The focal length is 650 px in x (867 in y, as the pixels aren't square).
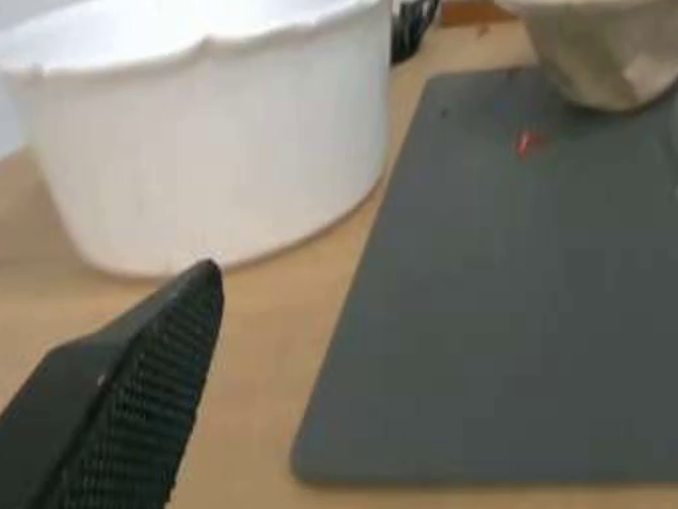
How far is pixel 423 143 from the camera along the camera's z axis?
43.4cm

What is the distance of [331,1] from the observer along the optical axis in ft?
1.471

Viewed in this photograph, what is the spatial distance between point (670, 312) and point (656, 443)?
0.203ft

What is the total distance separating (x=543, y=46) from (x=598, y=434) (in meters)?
0.249

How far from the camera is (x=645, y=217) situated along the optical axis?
0.971 ft

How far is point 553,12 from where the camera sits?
14.00 inches

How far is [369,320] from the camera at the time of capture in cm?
27.6

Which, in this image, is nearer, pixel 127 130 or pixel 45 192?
pixel 127 130

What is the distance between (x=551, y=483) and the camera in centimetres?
18.8

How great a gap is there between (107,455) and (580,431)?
0.513 feet

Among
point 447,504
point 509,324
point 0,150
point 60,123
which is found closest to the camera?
point 447,504

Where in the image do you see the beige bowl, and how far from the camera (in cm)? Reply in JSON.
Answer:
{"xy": [616, 19], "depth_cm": 35.0}

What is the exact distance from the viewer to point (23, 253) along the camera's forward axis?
1.354 feet

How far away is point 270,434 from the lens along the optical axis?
0.778 ft

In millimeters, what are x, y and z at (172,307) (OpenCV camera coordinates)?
(-25, 6, 106)

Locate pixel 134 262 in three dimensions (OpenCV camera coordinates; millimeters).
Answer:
(-100, 2, 342)

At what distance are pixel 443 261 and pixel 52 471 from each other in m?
0.237

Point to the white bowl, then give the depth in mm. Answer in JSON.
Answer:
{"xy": [206, 102], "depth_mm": 293}
